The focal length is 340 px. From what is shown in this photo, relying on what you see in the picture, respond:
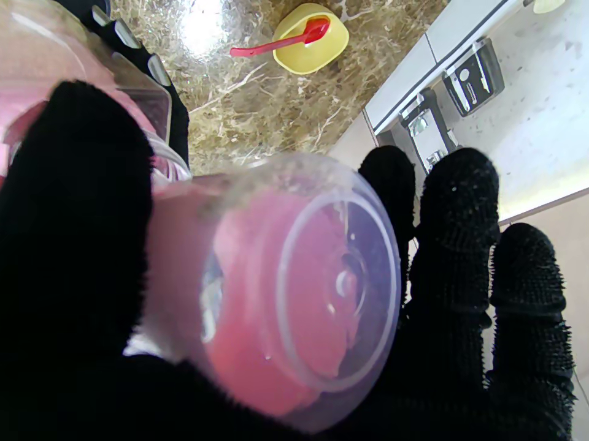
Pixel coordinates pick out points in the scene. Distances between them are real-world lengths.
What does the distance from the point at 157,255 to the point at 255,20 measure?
430 mm

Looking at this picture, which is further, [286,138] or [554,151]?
[286,138]

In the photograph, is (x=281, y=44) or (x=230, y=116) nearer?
(x=281, y=44)

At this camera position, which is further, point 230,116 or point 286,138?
point 286,138

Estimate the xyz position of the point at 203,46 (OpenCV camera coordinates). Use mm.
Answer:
(-109, -211, 426)

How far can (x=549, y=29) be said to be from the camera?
459 millimetres

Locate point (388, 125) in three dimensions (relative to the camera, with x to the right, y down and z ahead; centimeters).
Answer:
(22.7, -23.0, 79.0)

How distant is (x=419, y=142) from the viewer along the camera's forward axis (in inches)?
27.93

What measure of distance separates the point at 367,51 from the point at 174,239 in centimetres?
57.7

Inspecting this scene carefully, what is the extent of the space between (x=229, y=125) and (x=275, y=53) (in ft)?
0.649

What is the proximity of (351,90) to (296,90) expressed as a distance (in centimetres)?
12.9

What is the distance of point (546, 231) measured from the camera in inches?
19.52

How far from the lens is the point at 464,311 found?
85mm

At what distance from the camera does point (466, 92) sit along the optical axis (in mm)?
592

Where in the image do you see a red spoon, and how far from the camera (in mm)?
(273, 45), 397 mm

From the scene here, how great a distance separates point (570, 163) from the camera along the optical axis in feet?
1.489

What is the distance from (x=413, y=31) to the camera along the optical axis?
21.19 inches

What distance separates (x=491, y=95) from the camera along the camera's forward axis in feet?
1.801
